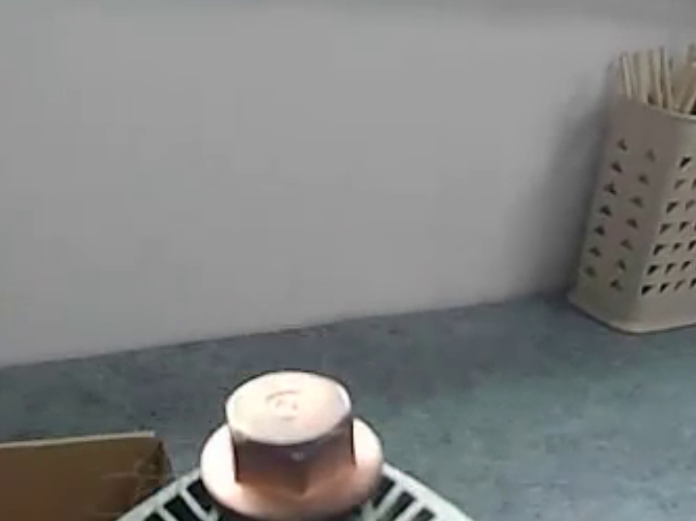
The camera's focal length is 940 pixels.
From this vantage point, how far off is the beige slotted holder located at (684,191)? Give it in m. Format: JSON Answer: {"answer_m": 0.701}
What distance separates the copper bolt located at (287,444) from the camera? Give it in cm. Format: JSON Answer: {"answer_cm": 11.0}
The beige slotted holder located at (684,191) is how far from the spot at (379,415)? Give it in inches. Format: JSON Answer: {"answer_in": 12.2}
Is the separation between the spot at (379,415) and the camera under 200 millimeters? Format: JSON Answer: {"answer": false}
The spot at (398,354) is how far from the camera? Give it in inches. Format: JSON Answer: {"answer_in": 24.2}
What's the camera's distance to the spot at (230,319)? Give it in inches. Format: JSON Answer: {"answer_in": 23.5}
